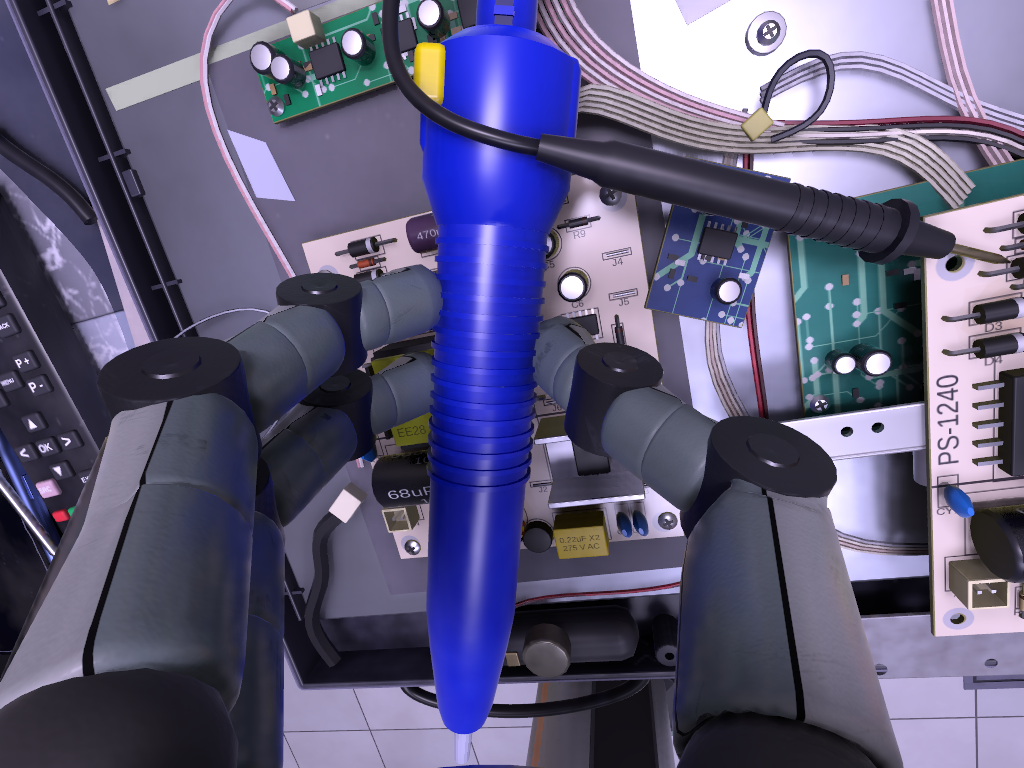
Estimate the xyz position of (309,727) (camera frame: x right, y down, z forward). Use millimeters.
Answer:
(-585, 992, 1461)

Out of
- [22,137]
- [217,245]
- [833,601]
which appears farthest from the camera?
[22,137]

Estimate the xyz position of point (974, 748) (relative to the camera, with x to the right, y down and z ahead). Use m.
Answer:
(1.001, 0.789, 1.095)

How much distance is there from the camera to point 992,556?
121mm

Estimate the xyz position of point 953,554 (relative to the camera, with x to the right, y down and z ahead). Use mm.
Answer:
(115, 44, 131)

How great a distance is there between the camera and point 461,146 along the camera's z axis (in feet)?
0.330

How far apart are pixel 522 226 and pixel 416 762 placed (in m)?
1.736

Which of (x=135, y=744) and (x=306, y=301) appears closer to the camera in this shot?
(x=135, y=744)

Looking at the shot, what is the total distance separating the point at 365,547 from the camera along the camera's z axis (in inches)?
7.61

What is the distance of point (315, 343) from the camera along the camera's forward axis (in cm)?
8.9

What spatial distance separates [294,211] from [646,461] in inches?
5.21

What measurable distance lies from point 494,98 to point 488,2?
0.081 ft

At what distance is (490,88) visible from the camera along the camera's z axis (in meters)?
0.097

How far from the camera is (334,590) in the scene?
20.2 cm

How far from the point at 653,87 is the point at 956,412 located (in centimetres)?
10.7

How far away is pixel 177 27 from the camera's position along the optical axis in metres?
0.149

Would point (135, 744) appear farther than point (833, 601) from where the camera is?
No

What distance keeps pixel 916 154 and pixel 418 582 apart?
0.200 m

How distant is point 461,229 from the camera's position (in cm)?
10.8

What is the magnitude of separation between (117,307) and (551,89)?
0.198m

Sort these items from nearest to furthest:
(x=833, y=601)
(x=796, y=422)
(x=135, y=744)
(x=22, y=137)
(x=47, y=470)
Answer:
(x=135, y=744), (x=833, y=601), (x=796, y=422), (x=22, y=137), (x=47, y=470)

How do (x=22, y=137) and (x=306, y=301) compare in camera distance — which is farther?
(x=22, y=137)

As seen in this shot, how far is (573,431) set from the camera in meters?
0.111
